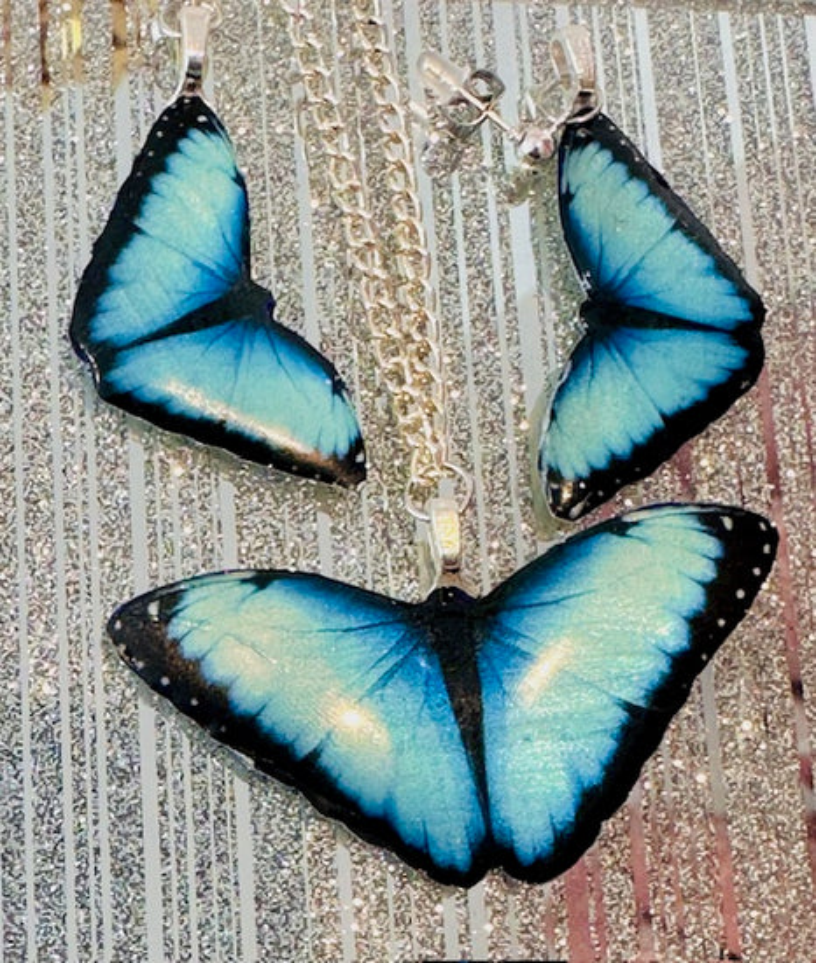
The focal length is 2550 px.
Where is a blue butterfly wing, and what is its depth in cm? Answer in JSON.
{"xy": [638, 324], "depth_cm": 17.1}
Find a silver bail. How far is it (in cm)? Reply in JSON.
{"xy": [445, 534], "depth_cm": 16.4}
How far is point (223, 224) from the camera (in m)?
0.17
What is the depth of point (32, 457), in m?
0.17
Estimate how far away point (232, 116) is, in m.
0.18
